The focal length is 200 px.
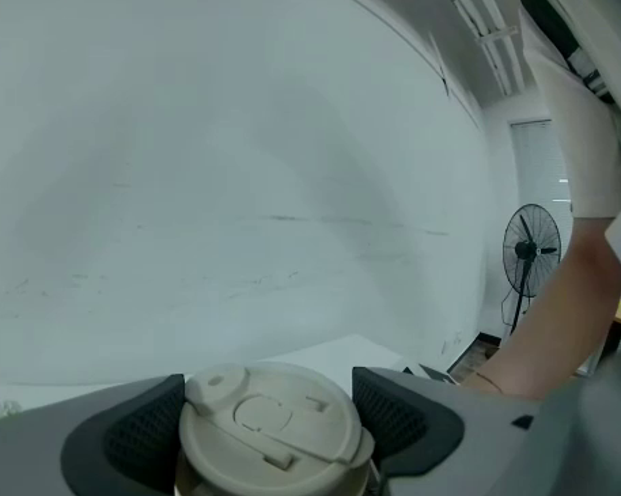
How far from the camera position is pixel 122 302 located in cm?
26.1

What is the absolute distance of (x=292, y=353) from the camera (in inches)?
18.43

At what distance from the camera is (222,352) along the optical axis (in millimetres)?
371

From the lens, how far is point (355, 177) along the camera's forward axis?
1.874 ft

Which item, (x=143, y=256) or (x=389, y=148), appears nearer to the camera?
(x=143, y=256)

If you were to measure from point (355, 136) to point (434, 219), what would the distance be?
52.6 cm

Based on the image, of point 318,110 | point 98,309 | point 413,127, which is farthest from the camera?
point 413,127

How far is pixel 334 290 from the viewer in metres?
0.542

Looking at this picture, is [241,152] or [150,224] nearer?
[150,224]

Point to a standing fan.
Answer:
(530, 252)

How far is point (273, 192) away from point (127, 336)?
1.373 feet

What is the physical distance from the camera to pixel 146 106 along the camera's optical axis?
0.910 feet

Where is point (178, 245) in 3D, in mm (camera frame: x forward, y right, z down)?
(323, -237, -11)

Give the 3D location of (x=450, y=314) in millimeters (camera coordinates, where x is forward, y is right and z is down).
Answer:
(1102, 844, 362)

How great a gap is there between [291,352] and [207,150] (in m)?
0.497

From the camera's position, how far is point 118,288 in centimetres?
25.7

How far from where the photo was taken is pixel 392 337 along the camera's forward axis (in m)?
0.734

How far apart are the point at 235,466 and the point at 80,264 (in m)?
0.407

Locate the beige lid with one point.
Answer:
(269, 434)
